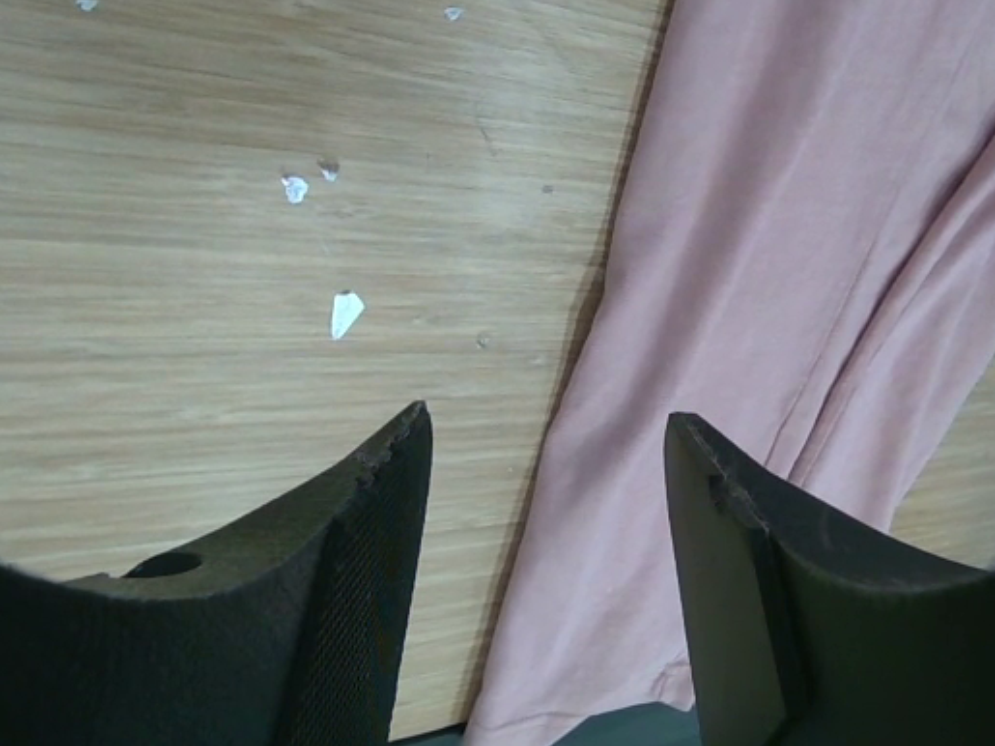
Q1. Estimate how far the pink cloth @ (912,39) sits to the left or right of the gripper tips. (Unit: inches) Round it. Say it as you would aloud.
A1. right: five inches

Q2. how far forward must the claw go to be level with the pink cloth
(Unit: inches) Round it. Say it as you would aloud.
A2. six inches

